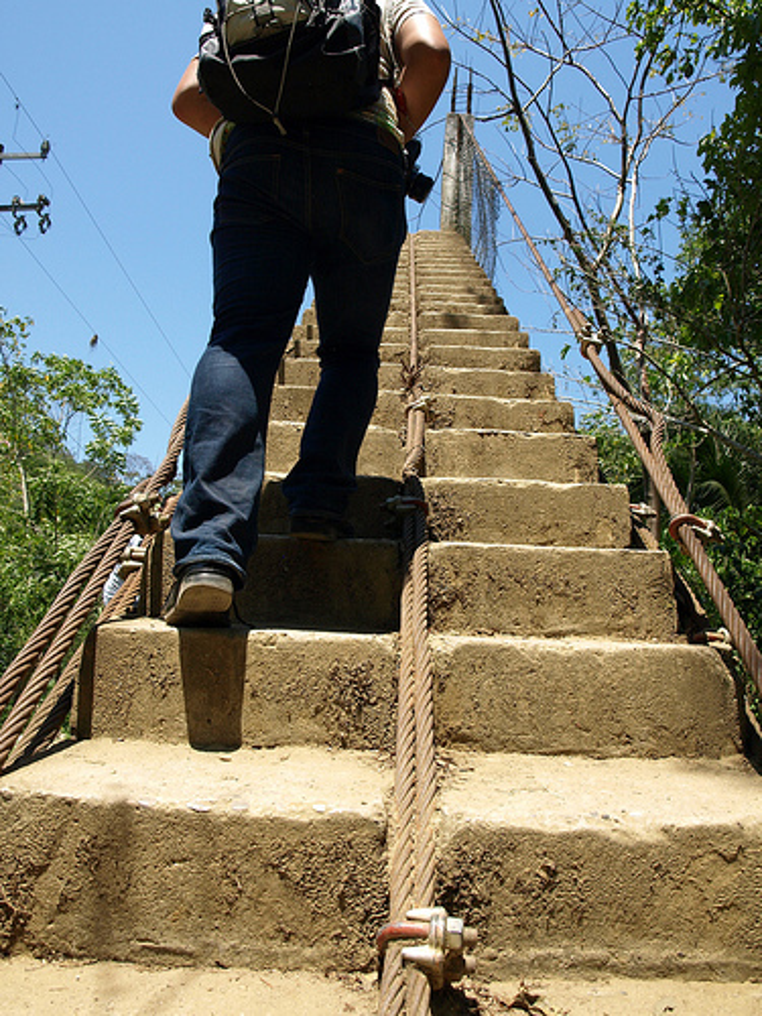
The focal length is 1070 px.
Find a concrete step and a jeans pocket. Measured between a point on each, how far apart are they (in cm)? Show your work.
Concrete step: at (362, 691), depth ≈ 166.4 cm
Jeans pocket: at (372, 212), depth ≈ 187.3 cm
Offset in the image plane ≈ 80.5 cm
Depth offset = 187.3 - 166.4 = 20.9 cm
Straight-line distance = √(offset in the image plane² + depth offset²) = √(80.5² + 20.9²) = 83.2 cm
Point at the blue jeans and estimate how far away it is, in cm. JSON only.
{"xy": [259, 307], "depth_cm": 182.1}
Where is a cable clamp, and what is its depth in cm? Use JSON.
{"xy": [435, 945], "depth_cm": 123.2}
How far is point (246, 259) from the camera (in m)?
1.828
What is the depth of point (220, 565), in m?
1.628
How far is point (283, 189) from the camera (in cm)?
182.4
